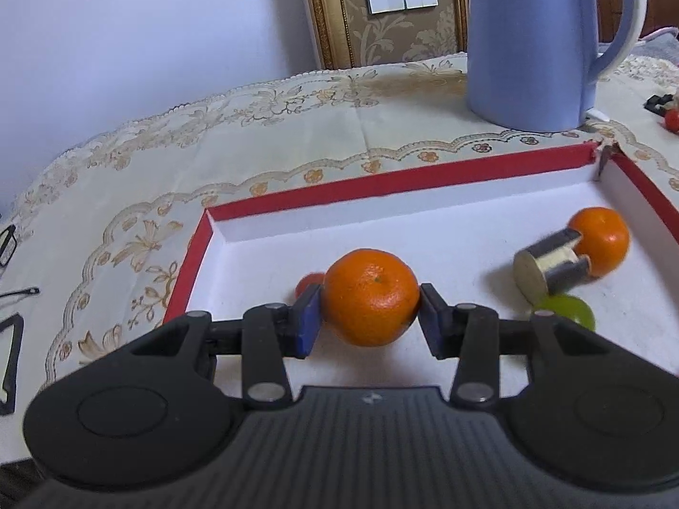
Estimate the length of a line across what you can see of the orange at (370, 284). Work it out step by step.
Actual span ~ 4.0 cm
Edges: (370, 249), (370, 346)
Span in pixels = 346 - 249 = 97 px
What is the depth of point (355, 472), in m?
0.04
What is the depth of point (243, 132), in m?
0.42
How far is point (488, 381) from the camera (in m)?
0.06
